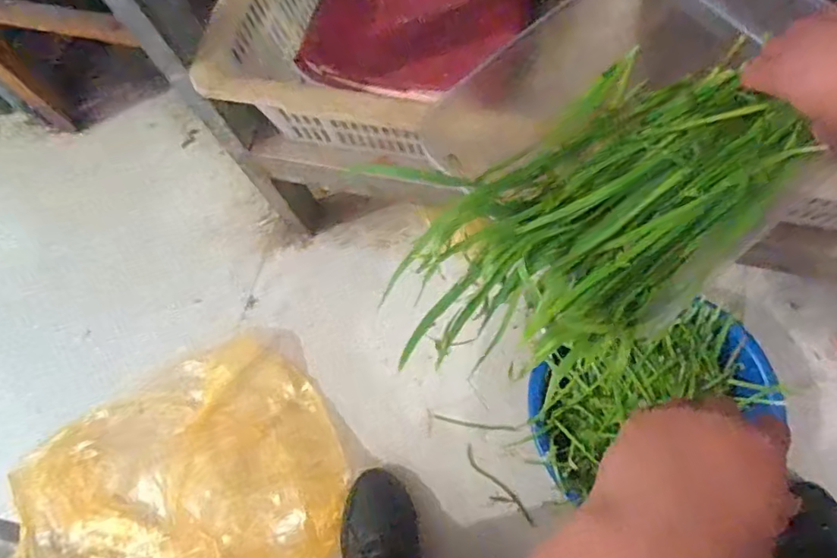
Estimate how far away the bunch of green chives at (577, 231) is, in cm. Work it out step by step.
Edges: (401, 365), (759, 95)
Actual size ~ 36.5 cm
Apparent size = sqrt((759 - 401)**2 + (365 - 95)**2) = 448 px
Focal length ~ 540 px
Depth = focal length * actual size / apparent size = 540 * 36.5 / 448 = 44.0 cm
